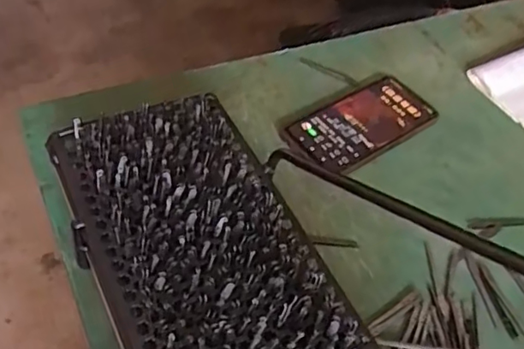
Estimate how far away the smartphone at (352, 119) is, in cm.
56.8
